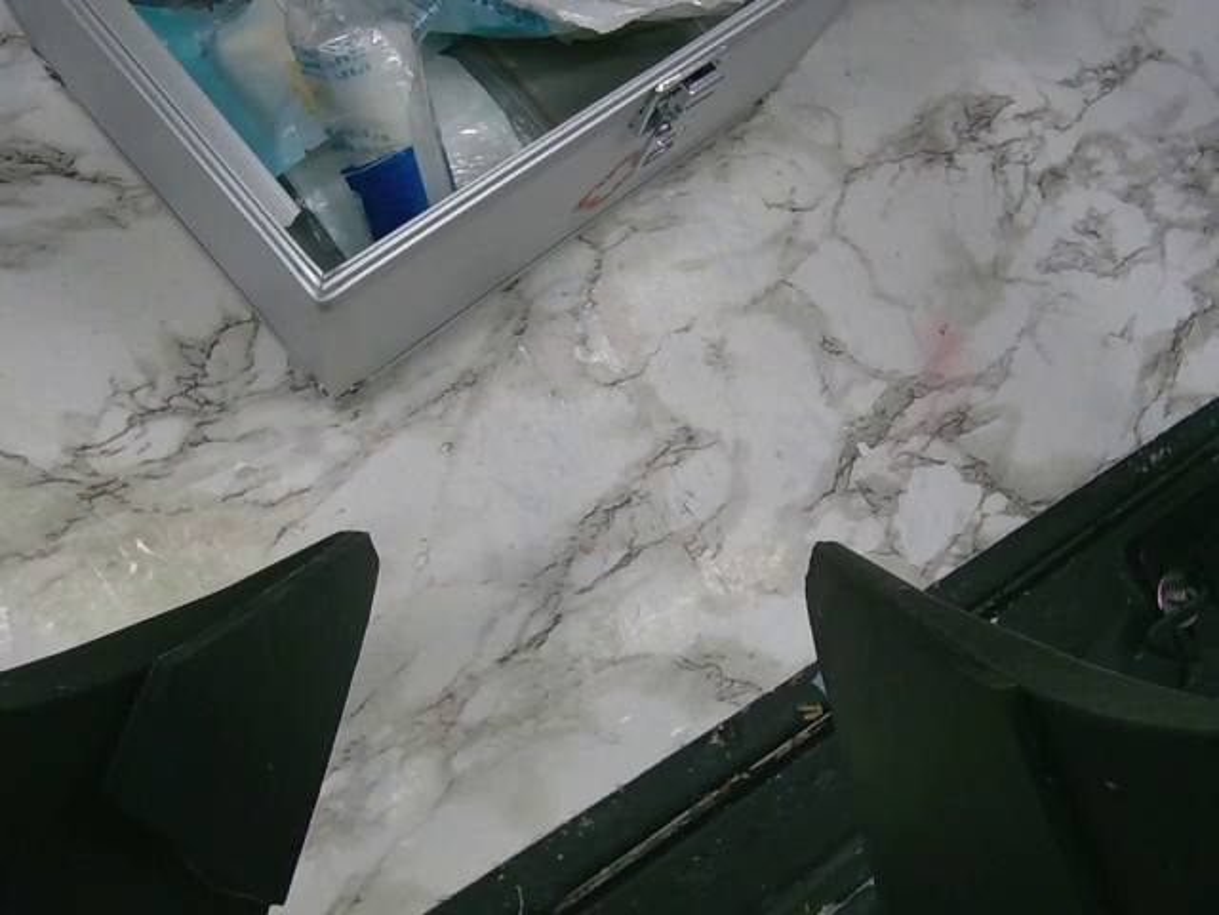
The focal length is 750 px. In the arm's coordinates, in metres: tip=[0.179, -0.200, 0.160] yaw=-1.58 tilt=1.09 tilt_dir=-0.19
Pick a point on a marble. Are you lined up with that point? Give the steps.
Marble: at (920, 300)
Going straight down, the gripper lands at: (476, 585)
Offset right in the picture ~ 0.219 m
Offset up in the picture ~ 0.143 m
Picture right, in the arm's axes = (cos(yaw), sin(yaw)) = (cos(-1.58), sin(-1.58)) = (-0.009, -1.000)
Picture up, in the arm's axes = (-sin(yaw), cos(yaw)) = (1.000, -0.009)
Move = offset right * picture right + offset up * picture up = 0.219 * (-0.009, -1.000) + 0.143 * (1.000, -0.009) = (0.141, -0.220) m
Goal = tip + move = (0.179, -0.200) + (0.141, -0.220) = (0.320, -0.420) m
Length of the move = sqrt(0.141**2 + (-0.220)**2) = 0.261 m
Lined up (within 0.02 m)? 0.261 >= 0.02, so no
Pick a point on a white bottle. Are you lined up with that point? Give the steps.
White bottle: at (357, 56)
Going straight down, the gripper lands at: (476, 585)
Offset right in the picture ~ -0.052 m
Offset up in the picture ~ 0.152 m
Picture right, in the arm's axes = (cos(yaw), sin(yaw)) = (cos(-1.58), sin(-1.58)) = (-0.009, -1.000)
Picture up, in the arm's axes = (-sin(yaw), cos(yaw)) = (1.000, -0.009)
Move = offset right * picture right + offset up * picture up = -0.052 * (-0.009, -1.000) + 0.152 * (1.000, -0.009) = (0.152, 0.051) m
Goal = tip + move = (0.179, -0.200) + (0.152, 0.051) = (0.331, -0.149) m
Length of the move = sqrt(0.152**2 + 0.051**2) = 0.160 m
Lined up (within 0.02 m)? 0.160 >= 0.02, so no
